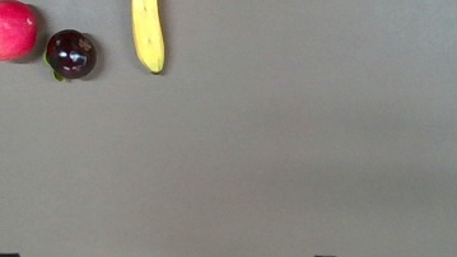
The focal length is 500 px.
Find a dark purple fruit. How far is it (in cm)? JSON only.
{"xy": [70, 56], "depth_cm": 58.7}
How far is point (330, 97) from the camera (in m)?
0.635
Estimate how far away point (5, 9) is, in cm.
57.6
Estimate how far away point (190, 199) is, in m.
0.654
